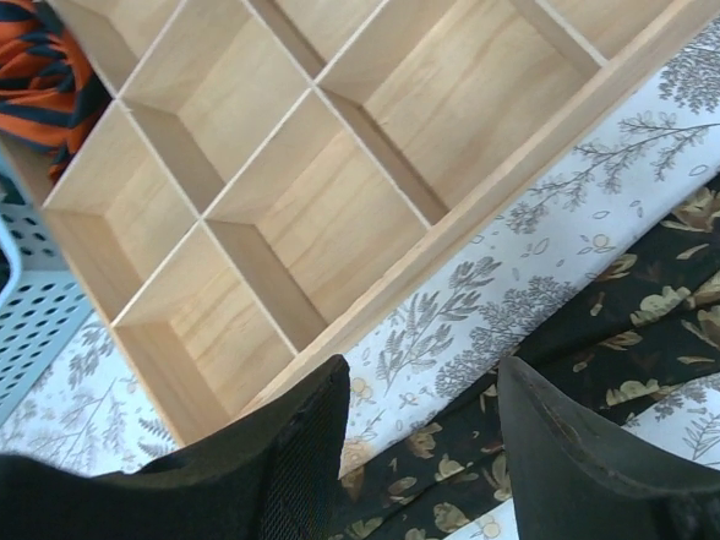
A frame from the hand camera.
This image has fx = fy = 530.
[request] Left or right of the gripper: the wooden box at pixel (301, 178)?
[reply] left
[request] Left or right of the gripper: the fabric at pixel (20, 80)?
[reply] left
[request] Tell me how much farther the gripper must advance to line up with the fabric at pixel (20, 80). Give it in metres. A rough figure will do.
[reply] about 0.28 m
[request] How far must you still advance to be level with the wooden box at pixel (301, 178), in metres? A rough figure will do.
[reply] about 0.20 m
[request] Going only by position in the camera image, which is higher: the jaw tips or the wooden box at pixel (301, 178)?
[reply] the wooden box at pixel (301, 178)
